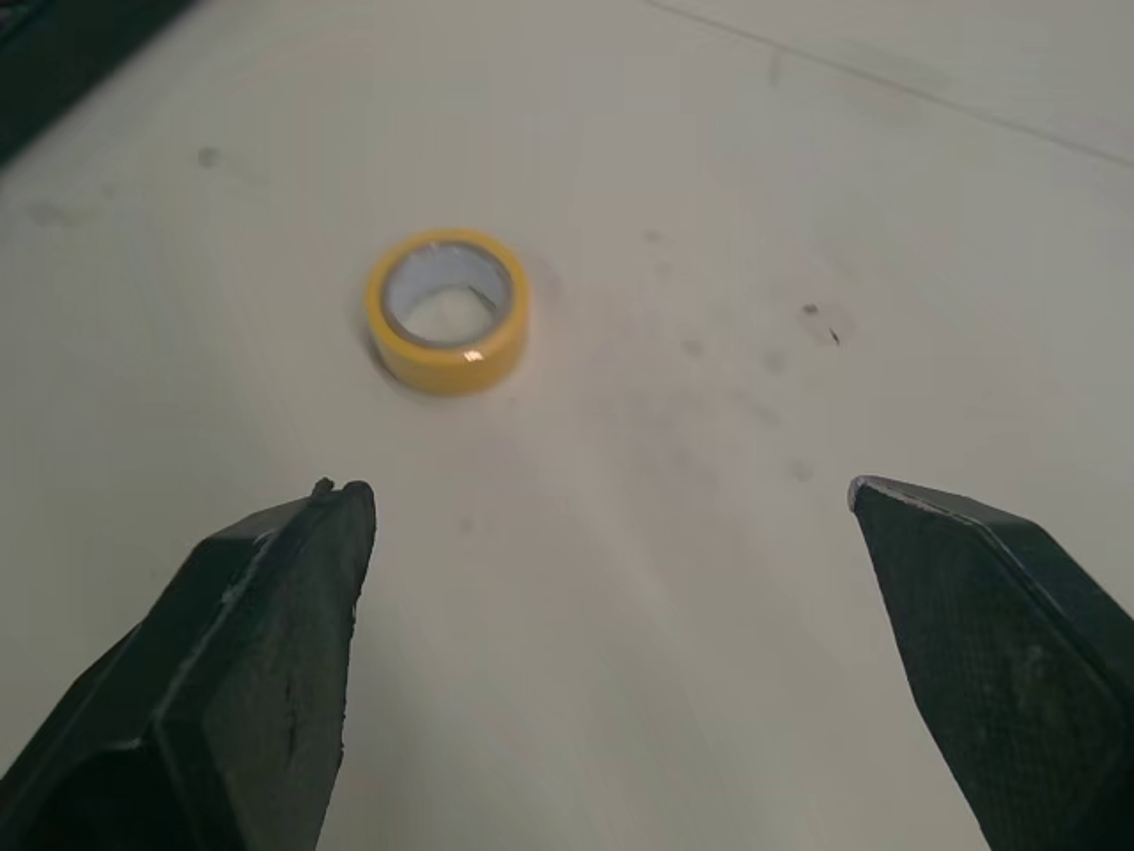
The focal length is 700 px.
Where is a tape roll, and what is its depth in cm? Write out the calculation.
Pixel: (458, 257)
Edges: (447, 229), (447, 394)
Size in pixels = 394 - 229 = 165 px
Physical size ≈ 5.0 cm
Depth = focal length · physical size / size in pixels = 700 · 5.0 / 165 = 21.2 cm
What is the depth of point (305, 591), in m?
0.07
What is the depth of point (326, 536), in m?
0.08
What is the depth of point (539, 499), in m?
0.19
